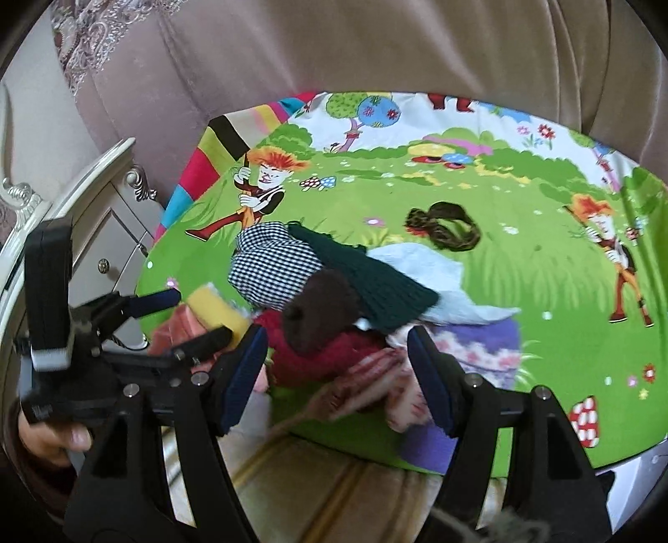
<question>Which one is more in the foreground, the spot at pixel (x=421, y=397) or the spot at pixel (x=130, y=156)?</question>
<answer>the spot at pixel (x=421, y=397)</answer>
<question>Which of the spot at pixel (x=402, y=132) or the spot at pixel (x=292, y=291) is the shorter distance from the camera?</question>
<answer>the spot at pixel (x=292, y=291)</answer>
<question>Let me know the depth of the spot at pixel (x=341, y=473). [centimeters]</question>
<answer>14.3 centimetres</answer>
